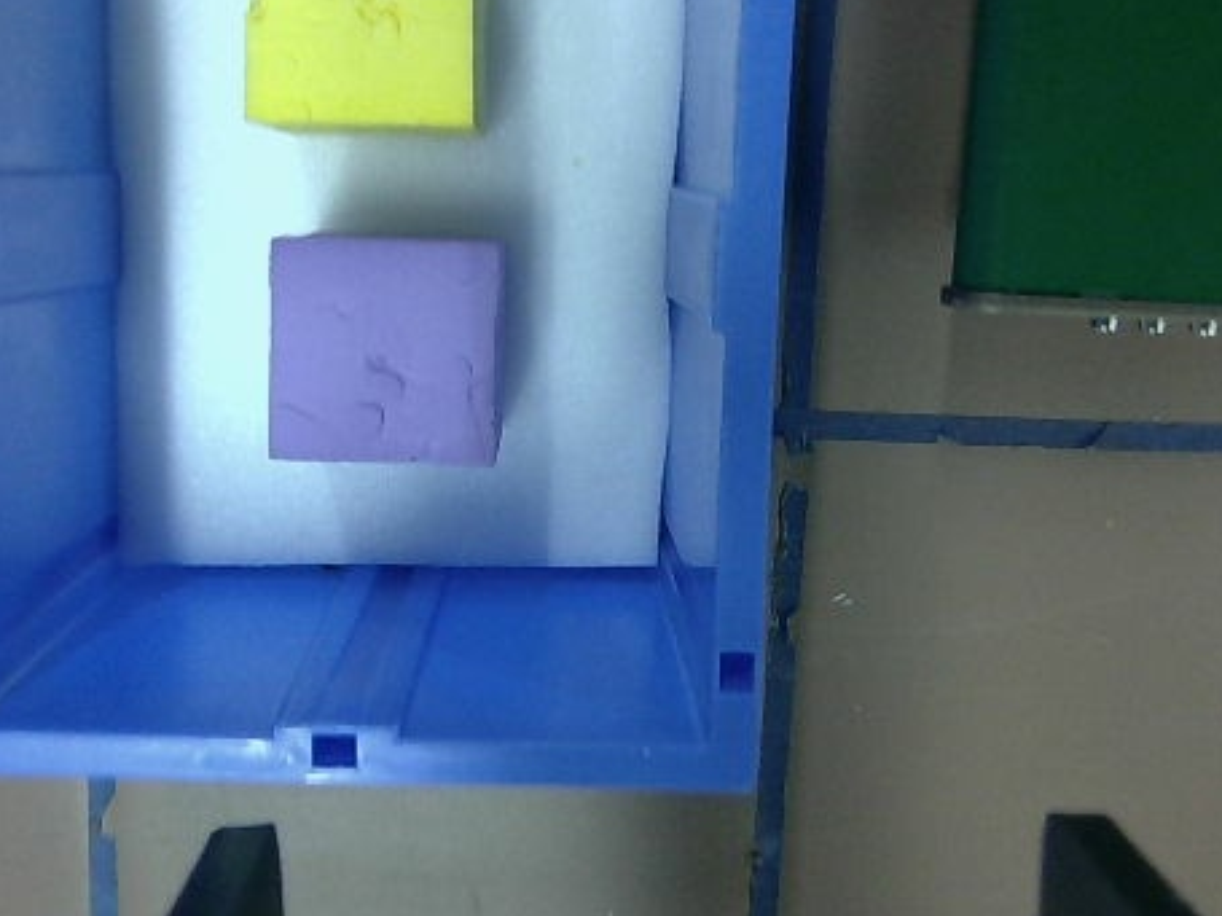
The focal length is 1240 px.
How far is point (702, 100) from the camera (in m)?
0.33
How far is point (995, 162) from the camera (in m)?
0.34
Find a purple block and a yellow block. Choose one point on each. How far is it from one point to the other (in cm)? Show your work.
Purple block: pixel (382, 374), depth: about 32.9 cm
Yellow block: pixel (361, 38), depth: about 31.6 cm
Gap in the image plane: about 8.5 cm
Depth gap = 32.9 - 31.6 = 1.3 cm
Distance = sqrt(gap in the image plane^2 + depth gap^2) = sqrt(8.5^2 + 1.3^2) = 8.6 cm
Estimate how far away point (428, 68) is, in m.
0.32
